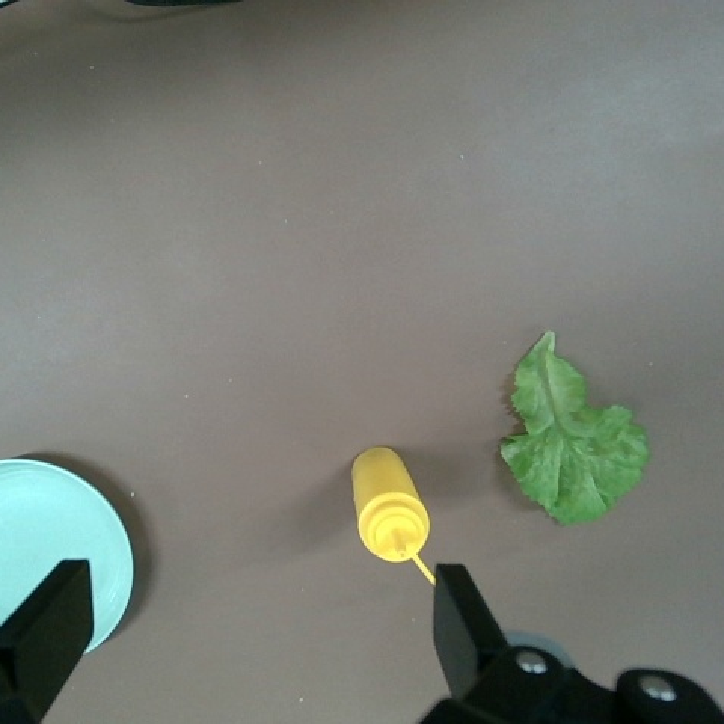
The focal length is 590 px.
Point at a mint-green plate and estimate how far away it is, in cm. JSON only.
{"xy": [12, 516], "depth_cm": 53.6}
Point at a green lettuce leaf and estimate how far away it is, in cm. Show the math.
Location: (579, 456)
Endpoints: (516, 388), (621, 497)
Apparent size = √((621 - 516)² + (497 - 388)²) = 151 px
Actual size ≈ 13.7 cm
Depth = focal length · actual size / apparent size = 590 · 13.7 / 151 = 53.5 cm
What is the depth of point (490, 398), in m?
0.518
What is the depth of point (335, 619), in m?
0.546
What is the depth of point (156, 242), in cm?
51.2
